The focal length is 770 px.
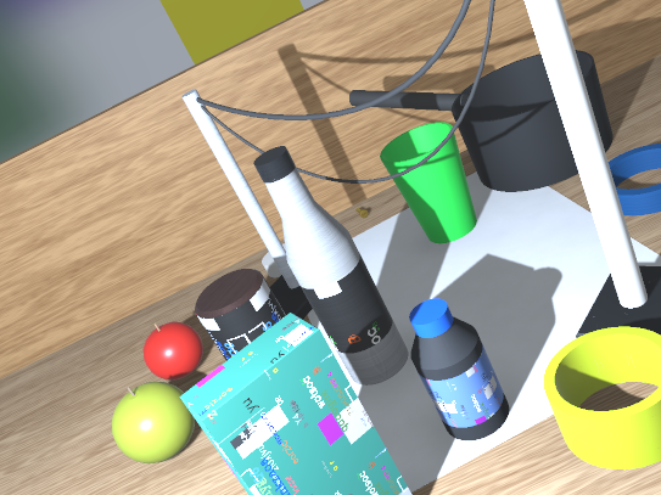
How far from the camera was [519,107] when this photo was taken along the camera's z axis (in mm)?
993

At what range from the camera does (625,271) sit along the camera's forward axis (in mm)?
601

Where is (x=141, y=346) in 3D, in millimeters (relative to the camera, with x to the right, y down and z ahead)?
(-238, 125, 976)

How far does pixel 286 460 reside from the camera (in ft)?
1.60

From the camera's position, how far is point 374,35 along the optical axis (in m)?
1.20

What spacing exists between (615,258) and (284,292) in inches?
16.14

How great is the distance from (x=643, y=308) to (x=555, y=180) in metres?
0.28

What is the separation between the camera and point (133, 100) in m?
1.18

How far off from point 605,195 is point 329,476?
0.942 ft

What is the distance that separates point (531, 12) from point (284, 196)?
0.24 meters

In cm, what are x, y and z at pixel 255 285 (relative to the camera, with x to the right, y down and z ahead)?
(-7.1, 3.6, 72.9)

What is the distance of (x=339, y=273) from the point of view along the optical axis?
65.1 centimetres

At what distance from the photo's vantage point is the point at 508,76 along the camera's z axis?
0.97m

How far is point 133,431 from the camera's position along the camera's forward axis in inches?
27.89
